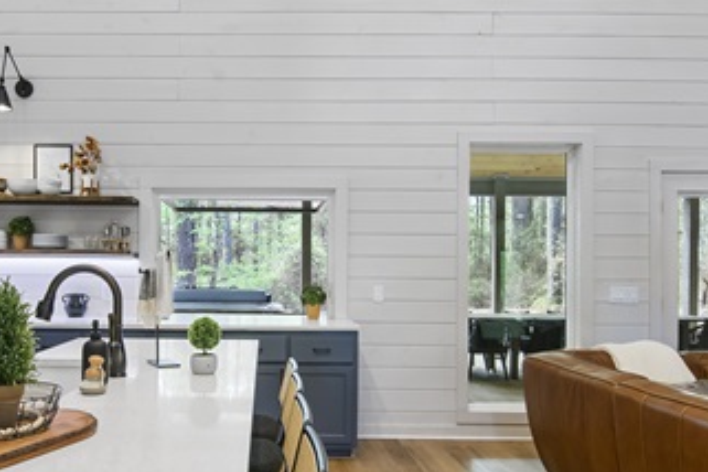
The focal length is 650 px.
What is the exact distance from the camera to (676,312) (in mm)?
5281

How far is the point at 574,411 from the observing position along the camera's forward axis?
3.41 meters

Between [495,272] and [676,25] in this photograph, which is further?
[495,272]

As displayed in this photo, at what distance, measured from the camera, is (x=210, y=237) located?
222 inches

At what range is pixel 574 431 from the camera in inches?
135

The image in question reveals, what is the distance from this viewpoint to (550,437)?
3724 millimetres

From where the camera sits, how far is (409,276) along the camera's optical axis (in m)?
4.97

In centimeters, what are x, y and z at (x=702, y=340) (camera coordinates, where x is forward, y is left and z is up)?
(533, -259, -81)

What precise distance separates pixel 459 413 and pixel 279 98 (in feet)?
8.93

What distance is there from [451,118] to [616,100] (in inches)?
48.9

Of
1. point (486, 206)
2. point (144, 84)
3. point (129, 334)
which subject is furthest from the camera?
point (486, 206)

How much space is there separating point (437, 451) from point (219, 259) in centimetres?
249

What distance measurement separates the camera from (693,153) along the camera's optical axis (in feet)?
17.5

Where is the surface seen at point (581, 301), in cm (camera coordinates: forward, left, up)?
(514, -166, -50)

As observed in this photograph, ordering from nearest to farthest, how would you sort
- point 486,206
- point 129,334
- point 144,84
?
point 129,334 → point 144,84 → point 486,206

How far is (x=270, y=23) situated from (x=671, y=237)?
3422 mm

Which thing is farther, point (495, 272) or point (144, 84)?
point (495, 272)

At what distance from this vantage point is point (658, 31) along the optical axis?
212 inches

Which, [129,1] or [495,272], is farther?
[495,272]

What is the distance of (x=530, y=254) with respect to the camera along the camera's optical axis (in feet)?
21.0

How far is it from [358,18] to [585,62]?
173 cm

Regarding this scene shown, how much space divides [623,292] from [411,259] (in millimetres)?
1608

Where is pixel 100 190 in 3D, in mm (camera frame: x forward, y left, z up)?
(4666, 1909, 343)
